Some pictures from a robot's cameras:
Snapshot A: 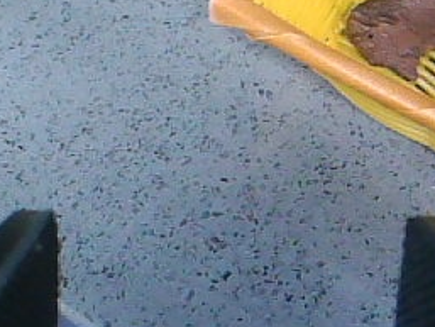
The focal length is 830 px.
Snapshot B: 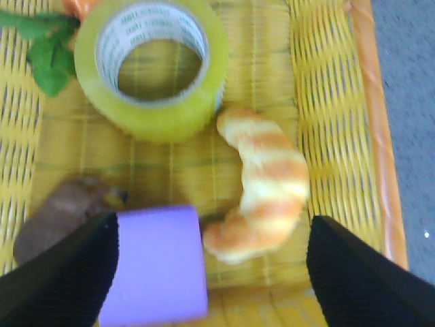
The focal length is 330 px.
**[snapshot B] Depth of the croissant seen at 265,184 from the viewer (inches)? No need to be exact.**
~9 inches.

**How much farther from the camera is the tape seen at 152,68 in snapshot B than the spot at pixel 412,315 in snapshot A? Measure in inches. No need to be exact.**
7 inches.

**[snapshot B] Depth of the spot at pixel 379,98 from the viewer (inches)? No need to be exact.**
~9 inches.

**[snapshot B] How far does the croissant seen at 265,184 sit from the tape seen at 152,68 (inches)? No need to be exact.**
~6 inches.

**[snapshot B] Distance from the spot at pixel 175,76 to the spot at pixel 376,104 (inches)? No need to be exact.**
~6 inches.

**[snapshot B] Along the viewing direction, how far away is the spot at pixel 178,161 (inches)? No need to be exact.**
~11 inches.

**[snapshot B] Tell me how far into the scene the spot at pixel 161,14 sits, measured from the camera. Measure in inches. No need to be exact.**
~10 inches.

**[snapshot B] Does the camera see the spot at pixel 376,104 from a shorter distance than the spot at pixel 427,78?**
Yep.

